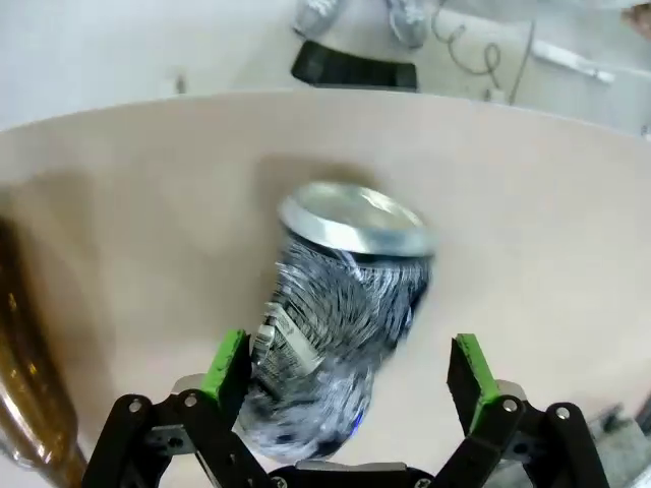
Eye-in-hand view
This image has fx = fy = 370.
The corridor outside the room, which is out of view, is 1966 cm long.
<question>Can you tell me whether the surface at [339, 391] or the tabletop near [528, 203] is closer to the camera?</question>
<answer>surface at [339, 391]</answer>
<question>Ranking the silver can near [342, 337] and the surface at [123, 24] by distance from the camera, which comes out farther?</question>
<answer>surface at [123, 24]</answer>
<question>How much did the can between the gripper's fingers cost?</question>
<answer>I can't tell the can's price from the photo.</answer>
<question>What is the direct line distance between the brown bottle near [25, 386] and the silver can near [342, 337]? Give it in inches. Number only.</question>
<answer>5.3</answer>
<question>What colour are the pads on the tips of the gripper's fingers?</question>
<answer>Bright green</answer>
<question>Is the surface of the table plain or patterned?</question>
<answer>Plain</answer>
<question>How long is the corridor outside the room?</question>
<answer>1966 cm</answer>
